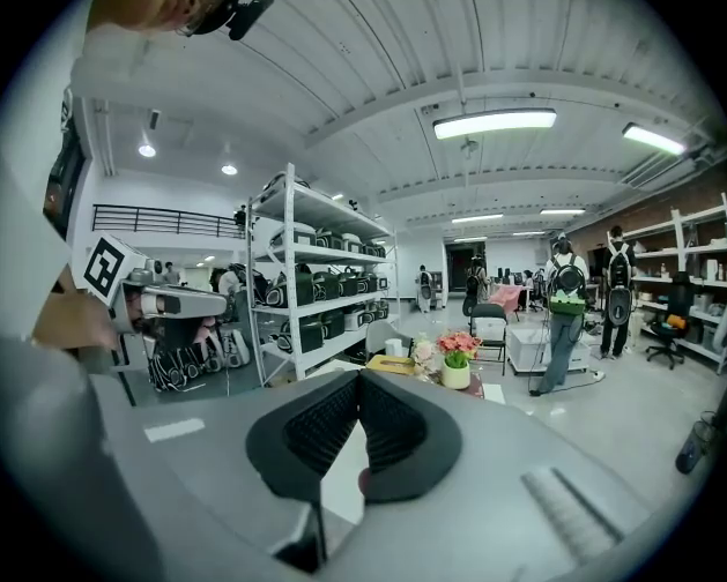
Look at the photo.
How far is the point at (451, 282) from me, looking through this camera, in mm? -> About 5226 millimetres.
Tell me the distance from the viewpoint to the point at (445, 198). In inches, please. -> 132.1 inches.
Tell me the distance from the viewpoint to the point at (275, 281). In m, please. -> 1.187 metres, roughly.
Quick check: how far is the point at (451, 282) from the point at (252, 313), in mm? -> Approximately 5423 millimetres.
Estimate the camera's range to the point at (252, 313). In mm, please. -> Roughly 1294 millimetres.
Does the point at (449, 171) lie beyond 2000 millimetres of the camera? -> yes
